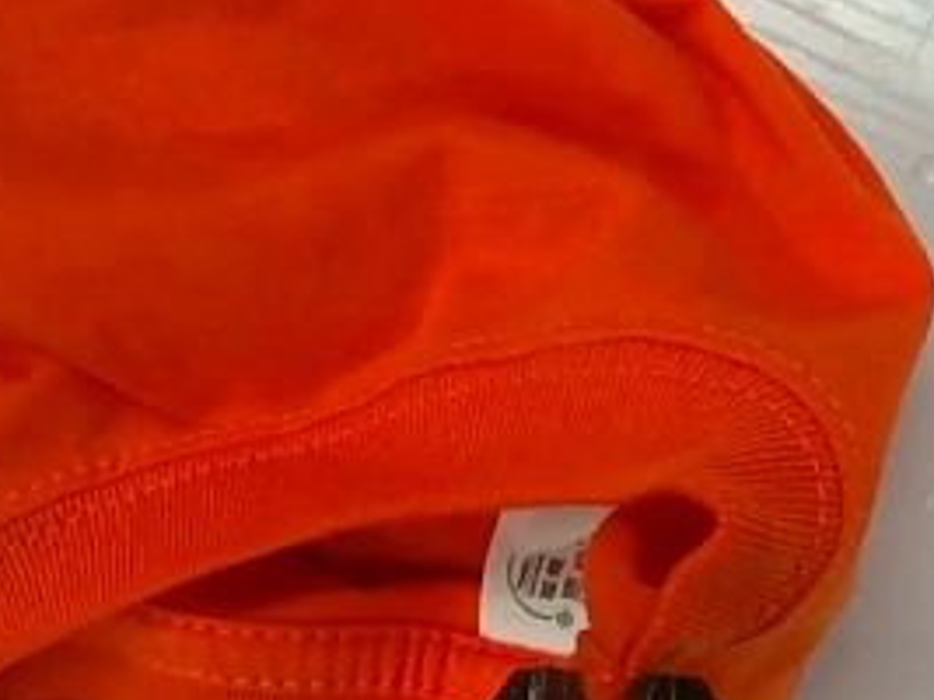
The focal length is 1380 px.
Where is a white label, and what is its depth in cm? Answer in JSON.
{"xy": [536, 554], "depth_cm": 18.7}
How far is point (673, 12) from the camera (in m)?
0.188
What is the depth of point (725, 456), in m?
0.174
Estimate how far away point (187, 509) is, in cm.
18.2
